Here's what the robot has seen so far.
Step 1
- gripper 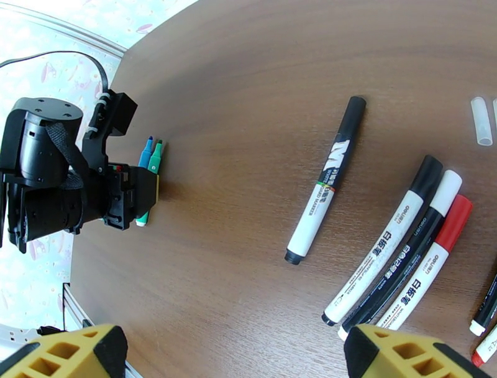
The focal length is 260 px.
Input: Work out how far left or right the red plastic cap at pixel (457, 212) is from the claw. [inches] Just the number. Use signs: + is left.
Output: -5.5
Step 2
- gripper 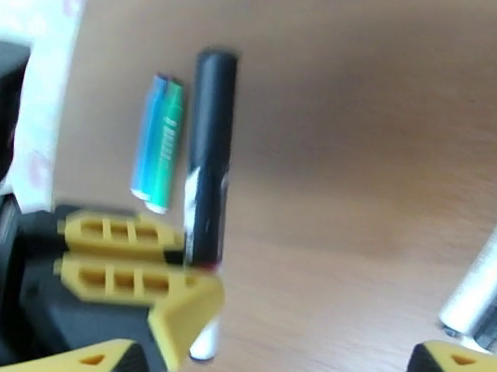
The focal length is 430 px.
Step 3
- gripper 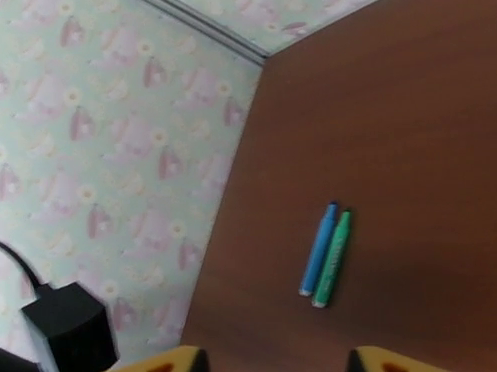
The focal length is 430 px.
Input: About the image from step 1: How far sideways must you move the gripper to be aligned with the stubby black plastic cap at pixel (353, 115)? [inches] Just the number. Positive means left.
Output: -3.4
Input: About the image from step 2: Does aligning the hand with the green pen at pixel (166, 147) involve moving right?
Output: No.
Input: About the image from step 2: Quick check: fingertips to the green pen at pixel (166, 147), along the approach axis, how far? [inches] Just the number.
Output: 10.7
